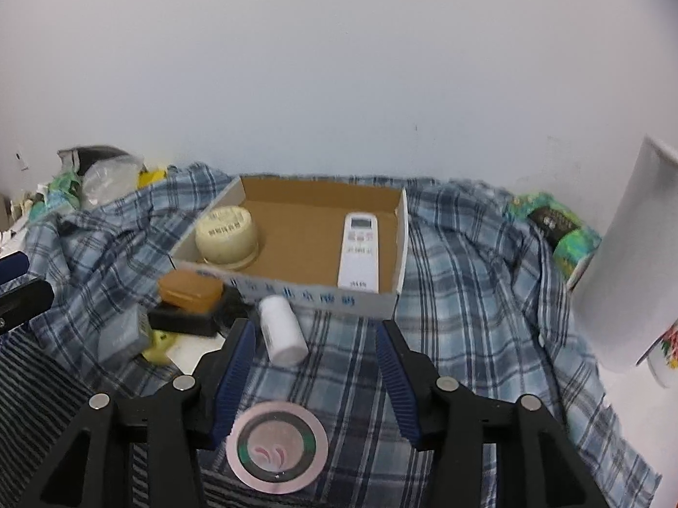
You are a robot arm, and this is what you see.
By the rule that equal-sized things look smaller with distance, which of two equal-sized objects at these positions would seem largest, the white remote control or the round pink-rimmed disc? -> the round pink-rimmed disc
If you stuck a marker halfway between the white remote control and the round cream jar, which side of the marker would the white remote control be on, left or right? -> right
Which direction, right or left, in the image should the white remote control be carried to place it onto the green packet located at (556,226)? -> right
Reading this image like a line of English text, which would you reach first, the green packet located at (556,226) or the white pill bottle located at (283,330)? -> the white pill bottle
